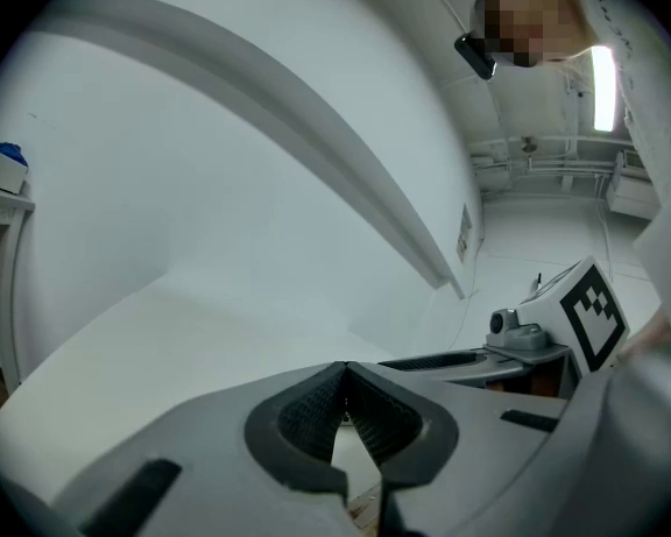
1. Tell me: the point at (x=458, y=294) or the point at (x=312, y=225), which is nearer the camera?
point at (x=312, y=225)
2. Tell me: the point at (x=389, y=377) or the point at (x=240, y=251), which is nearer the camera?
point at (x=389, y=377)
3. Tell me: the point at (x=279, y=172) or the point at (x=453, y=322), which is nearer the camera?
point at (x=279, y=172)
4. Distance, the point at (x=240, y=251) to the point at (x=458, y=294)? Give it in mm. A rough figure will do. Digits only.
2194
